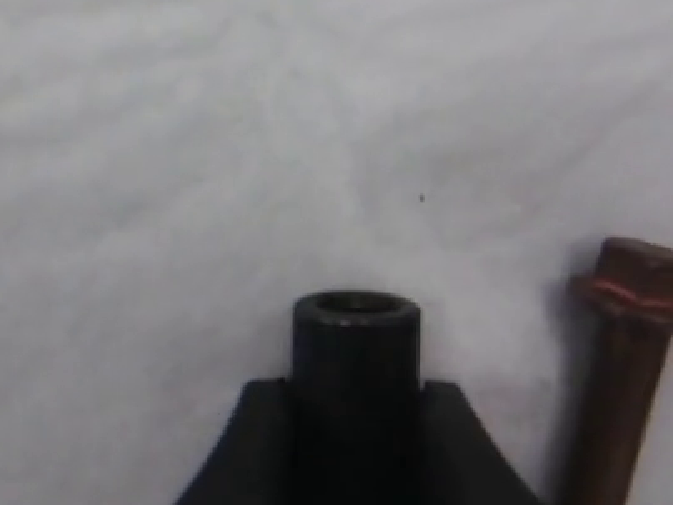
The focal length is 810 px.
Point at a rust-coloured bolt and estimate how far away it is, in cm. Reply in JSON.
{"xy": [632, 397], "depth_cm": 11.2}
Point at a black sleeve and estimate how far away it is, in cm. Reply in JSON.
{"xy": [355, 430], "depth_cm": 10.1}
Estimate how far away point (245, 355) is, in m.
0.118
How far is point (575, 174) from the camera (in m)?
0.120
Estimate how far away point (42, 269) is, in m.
0.113
